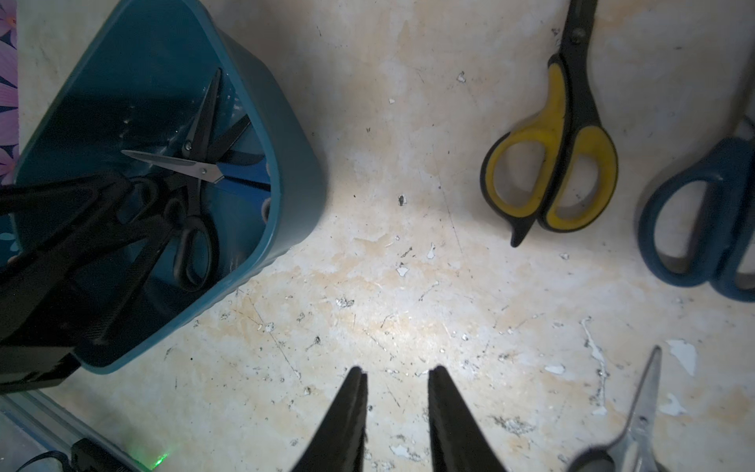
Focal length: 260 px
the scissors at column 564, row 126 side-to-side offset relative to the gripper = 0.093 m to the right.
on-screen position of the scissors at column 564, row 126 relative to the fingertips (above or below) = Above.
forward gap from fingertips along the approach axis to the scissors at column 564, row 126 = 0.086 m.
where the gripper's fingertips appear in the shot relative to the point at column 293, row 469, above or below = Above.
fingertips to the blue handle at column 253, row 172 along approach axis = 0.131 m.
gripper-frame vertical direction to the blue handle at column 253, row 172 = Up.
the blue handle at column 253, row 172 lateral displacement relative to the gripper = 0.101 m to the left.
